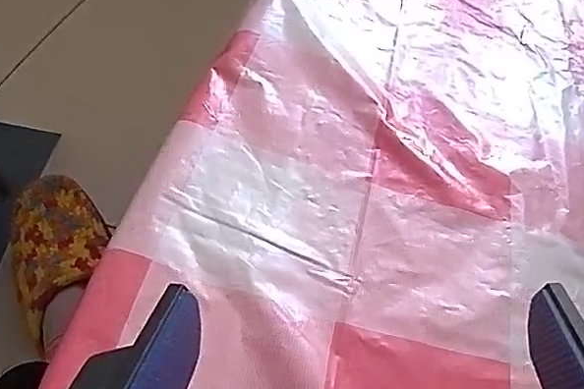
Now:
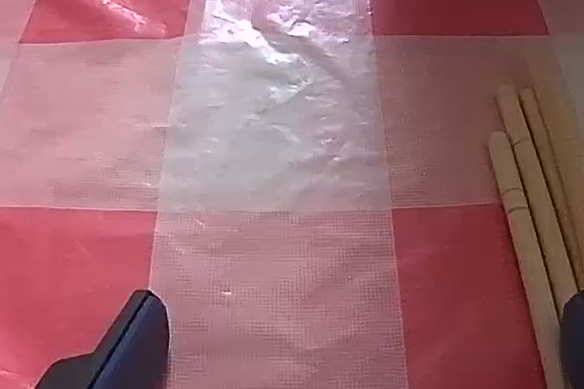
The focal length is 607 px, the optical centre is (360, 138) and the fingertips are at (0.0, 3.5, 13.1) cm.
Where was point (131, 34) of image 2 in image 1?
[468, 207]
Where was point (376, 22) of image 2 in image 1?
out of view
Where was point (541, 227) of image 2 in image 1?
out of view
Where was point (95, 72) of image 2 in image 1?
[444, 232]
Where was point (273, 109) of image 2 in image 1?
[580, 301]
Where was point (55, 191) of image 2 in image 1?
[427, 330]
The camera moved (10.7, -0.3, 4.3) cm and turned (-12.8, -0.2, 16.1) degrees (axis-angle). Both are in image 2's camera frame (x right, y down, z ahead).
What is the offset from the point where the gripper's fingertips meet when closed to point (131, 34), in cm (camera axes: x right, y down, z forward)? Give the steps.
Match in image 1: (468, 207)
Lens distortion: noticeable, but triangulation still works here
Without the rotation = (468, 207) rotated by (12.8, 0.2, -16.1) degrees = (467, 39)
Disparity in x = 467 − 131 = 336 px
Pixels from centre = 467 − 360 = 107 px
Depth = (focal length × move right − pixels from centre × move ahead) / disparity = (607 × 10.7 − 107 × 4.3) / 336 = (6494.9 − 460.1) / 336 = 6034.8 / 336 = 18.0 cm
Right of the camera ≈ -7.2 cm
Down from the camera ≈ -3.3 cm
Offset = (right, down, depth) − fingertips = (-7.2, -3.3, 18.0) − (0.0, 3.5, 13.1) = (-7.2, -6.8, 4.9) cm
Would the fingertips close on that exact spot? no
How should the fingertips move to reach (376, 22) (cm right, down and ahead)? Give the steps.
Match in image 1: out of view, so can't triangulate
Estimated depth ≈ 17.8 cm
Right of the camera = (x − centre x) × depth / focal length = (376 − 360) × 17.8 / 607 = 0.5 cm
Down from the camera = (y − centre y) × depth / focal length = (22 − 138) × 17.8 / 607 = -3.4 cm
Offset = (right, down, depth) − fingertips = (0.5, -3.4, 17.8) − (0.0, 3.5, 13.1) = (0.5, -6.9, 4.7) cm
Would the fingertips close on that exact spot? no
